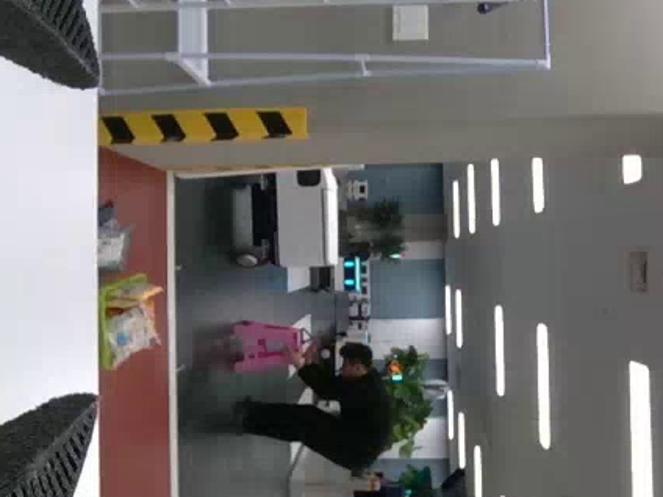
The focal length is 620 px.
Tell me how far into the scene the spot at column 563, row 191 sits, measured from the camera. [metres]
5.447 m, roughly.
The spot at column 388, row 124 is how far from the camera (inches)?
I'd estimate 82.4 in.
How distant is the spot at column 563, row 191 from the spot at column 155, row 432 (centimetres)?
Estimated: 412.8 cm.
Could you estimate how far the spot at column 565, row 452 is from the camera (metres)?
5.701 m or so.
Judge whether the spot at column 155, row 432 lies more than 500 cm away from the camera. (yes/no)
no
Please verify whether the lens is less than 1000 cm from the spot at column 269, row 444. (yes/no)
yes
